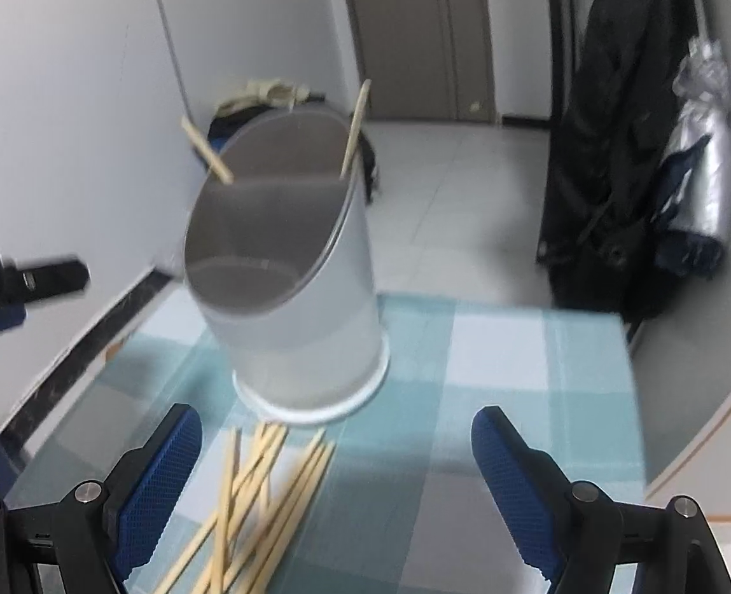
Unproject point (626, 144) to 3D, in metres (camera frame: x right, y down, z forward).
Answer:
(0.263, -0.152, 0.307)

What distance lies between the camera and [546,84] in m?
1.906

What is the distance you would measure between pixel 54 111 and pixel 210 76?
2.188 ft

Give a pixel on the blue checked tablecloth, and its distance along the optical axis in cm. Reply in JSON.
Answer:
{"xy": [495, 371], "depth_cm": 27.4}

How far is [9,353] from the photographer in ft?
2.297

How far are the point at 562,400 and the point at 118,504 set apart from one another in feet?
0.865

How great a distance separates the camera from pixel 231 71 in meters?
1.328

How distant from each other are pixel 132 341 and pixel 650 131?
0.553 meters

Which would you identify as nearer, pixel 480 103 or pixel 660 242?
pixel 660 242

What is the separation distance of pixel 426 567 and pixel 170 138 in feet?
4.469

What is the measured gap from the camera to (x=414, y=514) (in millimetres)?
199

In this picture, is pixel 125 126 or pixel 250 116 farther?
pixel 250 116

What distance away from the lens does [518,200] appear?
139.0 cm

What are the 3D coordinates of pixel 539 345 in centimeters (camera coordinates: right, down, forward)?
(13.7, 3.7, 28.6)

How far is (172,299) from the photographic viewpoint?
0.391 metres

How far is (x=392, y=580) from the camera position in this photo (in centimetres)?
16.8

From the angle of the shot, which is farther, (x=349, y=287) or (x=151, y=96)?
(x=151, y=96)

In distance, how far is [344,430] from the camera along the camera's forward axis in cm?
25.1

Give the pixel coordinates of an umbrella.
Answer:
(705, 148)

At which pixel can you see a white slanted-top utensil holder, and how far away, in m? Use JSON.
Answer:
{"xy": [294, 275], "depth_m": 0.195}
